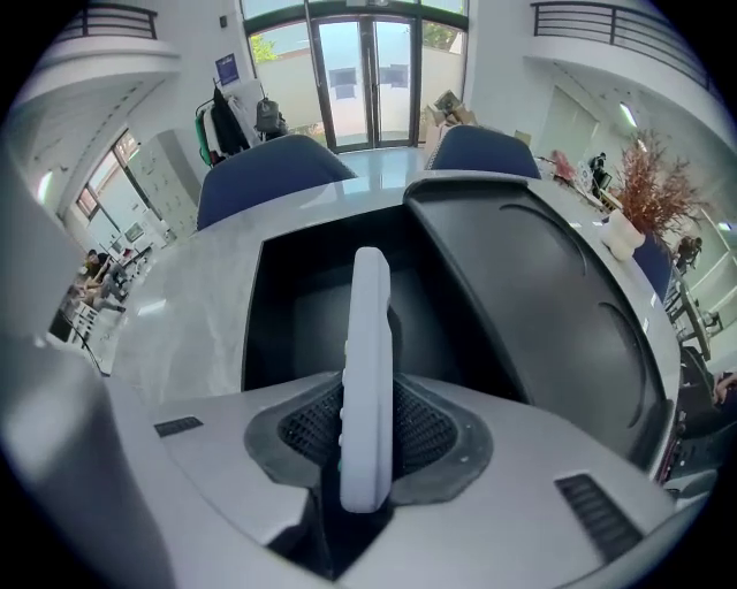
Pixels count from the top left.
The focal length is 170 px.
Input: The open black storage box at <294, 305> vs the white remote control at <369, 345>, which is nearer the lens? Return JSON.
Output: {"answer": "white remote control"}
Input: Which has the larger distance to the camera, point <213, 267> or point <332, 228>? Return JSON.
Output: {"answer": "point <213, 267>"}
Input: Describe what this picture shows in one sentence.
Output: A gripper holds a white remote control over an open black box on a shiny table, with blue chairs and glass doors beyond it in a bright room.
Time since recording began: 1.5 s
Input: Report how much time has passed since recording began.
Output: 1.5 seconds
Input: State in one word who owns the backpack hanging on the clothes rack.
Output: Unknown
